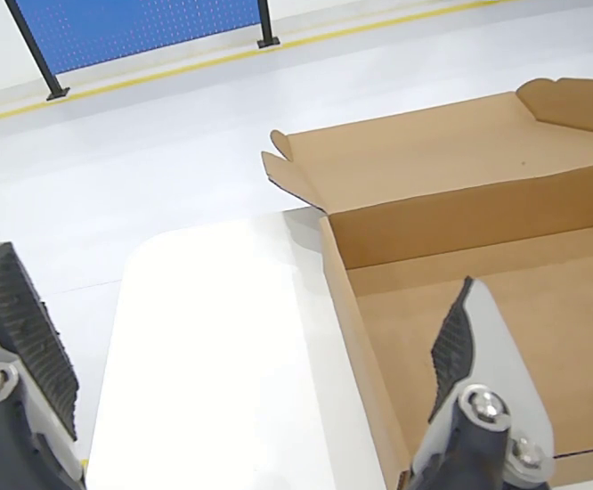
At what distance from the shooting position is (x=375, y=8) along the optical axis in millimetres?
2816

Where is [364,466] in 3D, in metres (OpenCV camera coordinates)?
(0.045, 0.145, 0.282)

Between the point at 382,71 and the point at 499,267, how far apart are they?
2.040 metres

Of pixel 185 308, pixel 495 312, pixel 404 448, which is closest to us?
pixel 495 312

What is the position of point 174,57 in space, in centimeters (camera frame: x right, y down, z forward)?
(-77.8, -121.3, 269.0)

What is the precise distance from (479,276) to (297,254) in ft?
0.532

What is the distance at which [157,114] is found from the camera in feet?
7.213

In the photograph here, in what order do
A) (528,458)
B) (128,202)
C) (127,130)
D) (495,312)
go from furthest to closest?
(127,130) > (128,202) > (495,312) > (528,458)

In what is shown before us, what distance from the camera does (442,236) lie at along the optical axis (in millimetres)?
400

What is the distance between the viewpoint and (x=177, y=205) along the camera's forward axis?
164.0 centimetres

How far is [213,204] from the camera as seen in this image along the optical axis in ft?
5.303

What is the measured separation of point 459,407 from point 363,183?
35.5 cm

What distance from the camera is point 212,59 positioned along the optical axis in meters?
2.624

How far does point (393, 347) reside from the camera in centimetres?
34.2

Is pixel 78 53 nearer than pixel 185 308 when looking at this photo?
No

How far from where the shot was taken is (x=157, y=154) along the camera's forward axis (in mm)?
1924

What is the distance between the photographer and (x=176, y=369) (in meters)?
0.339

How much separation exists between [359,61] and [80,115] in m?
1.574

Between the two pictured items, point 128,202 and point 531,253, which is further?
point 128,202

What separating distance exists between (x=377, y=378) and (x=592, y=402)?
6.36 inches

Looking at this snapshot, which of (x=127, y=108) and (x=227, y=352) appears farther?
(x=127, y=108)

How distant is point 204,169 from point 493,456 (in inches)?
70.81

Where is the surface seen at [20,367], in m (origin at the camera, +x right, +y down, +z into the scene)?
(-0.054, 0.024, 0.076)
